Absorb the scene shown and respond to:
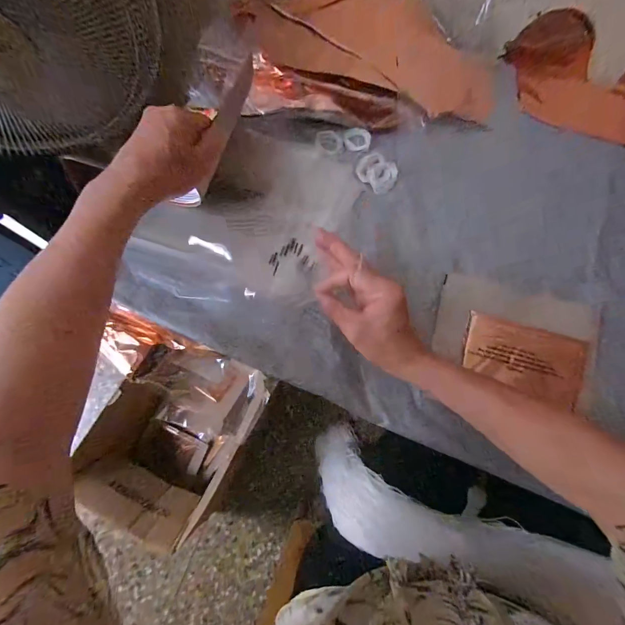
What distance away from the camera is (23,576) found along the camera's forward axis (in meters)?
0.161

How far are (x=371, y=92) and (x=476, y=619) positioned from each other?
595 millimetres

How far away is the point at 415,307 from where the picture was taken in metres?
0.400

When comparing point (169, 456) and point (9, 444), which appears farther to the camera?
point (169, 456)

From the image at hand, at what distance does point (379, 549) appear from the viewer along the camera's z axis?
39.8 centimetres

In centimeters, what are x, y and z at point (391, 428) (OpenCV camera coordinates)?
(9.1, 13.4, 36.4)

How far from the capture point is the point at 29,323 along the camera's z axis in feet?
0.725

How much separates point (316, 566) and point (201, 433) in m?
0.519

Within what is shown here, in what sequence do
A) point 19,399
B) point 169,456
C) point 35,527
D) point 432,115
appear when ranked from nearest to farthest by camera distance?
point 35,527 < point 19,399 < point 432,115 < point 169,456

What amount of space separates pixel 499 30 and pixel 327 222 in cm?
42.5

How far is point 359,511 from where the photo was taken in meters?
0.423

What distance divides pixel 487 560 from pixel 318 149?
0.580 meters

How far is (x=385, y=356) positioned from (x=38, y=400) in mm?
272

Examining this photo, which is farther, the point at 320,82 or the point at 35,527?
the point at 320,82

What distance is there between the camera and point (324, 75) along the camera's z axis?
45.2 cm

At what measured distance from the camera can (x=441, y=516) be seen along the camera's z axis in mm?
412

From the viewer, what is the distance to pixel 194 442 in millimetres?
928

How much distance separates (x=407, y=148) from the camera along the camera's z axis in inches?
17.94

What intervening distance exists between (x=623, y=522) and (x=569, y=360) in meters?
0.173

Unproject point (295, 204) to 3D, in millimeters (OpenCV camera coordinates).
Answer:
(-23, -150, 440)

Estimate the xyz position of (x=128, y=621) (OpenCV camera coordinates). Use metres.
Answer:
(-0.518, 0.869, 0.901)

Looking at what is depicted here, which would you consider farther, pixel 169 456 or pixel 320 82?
pixel 169 456

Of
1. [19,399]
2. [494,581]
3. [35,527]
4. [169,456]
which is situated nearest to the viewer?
[35,527]
